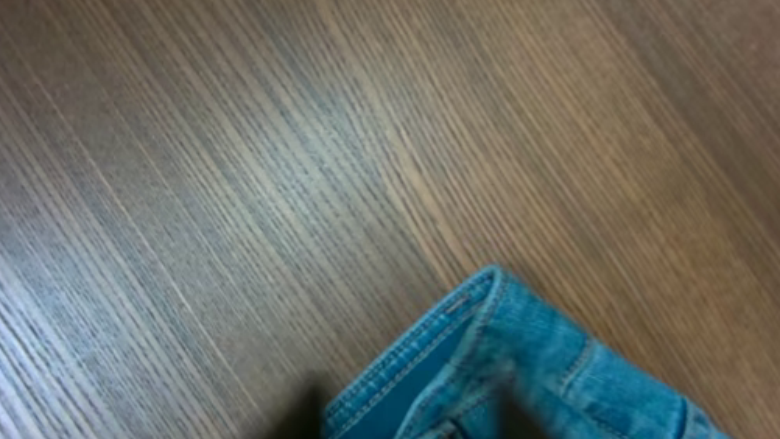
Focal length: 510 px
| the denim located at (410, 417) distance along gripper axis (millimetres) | 46 |
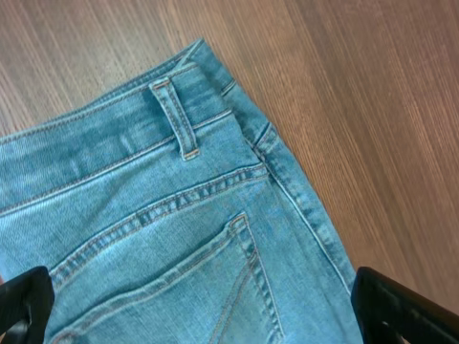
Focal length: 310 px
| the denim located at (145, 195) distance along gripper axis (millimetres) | 114 |
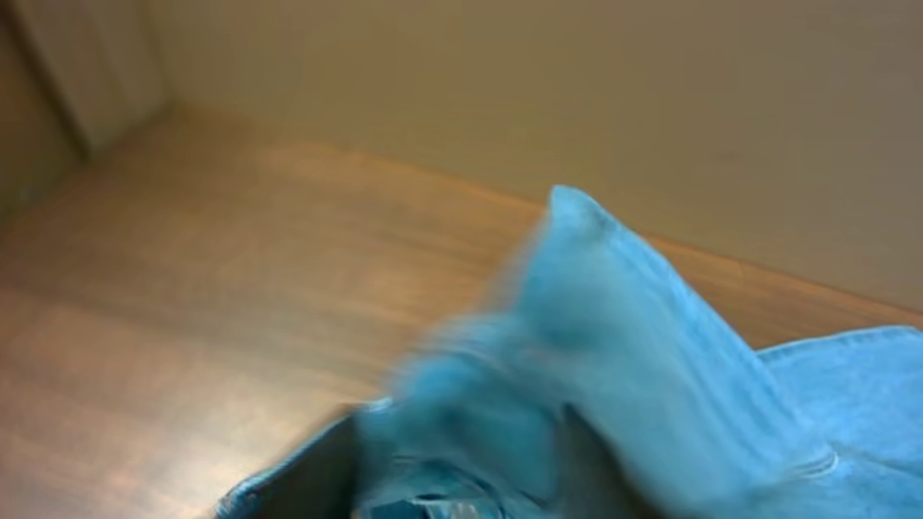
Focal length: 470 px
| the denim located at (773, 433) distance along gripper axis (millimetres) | 190 |
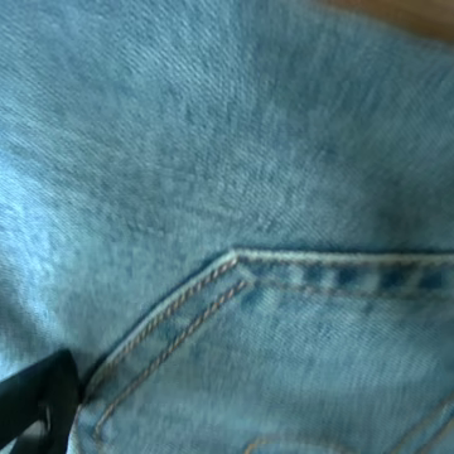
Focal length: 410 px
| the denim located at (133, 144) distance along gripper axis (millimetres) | 14 |
